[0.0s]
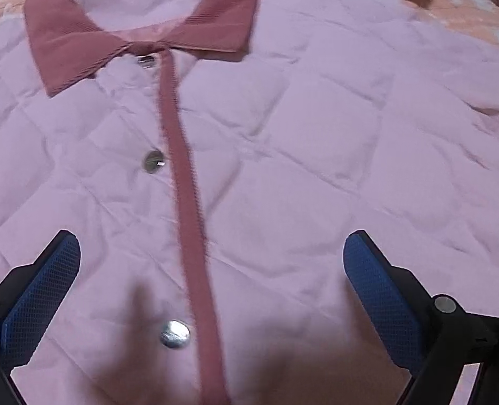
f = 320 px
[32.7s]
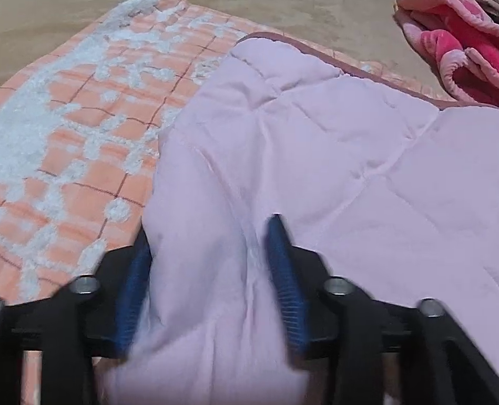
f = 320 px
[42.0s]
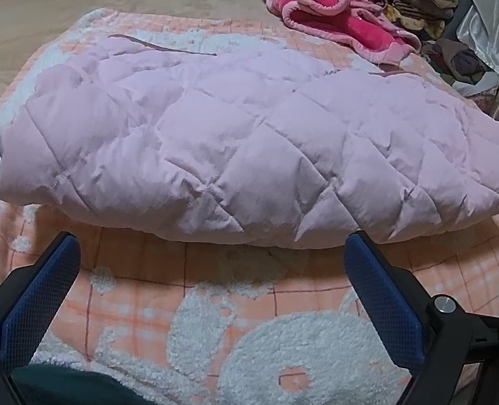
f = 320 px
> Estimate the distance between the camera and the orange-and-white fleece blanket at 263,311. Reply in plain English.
Somewhere near 27.1 centimetres.
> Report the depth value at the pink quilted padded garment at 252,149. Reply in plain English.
I'd estimate 23.9 centimetres.
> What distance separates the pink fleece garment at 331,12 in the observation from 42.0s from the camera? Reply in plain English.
Roughly 77.3 centimetres.
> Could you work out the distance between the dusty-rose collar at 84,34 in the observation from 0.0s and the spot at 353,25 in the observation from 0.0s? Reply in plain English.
About 23.7 centimetres apart.
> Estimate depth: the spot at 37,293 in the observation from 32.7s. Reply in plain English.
Close to 15.4 centimetres.
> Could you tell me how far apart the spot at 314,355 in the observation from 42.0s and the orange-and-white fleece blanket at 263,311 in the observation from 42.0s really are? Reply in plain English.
Straight line: 6.2 centimetres.
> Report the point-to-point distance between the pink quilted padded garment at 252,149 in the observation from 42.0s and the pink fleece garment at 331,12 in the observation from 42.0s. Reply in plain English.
That's roughly 75.6 centimetres.
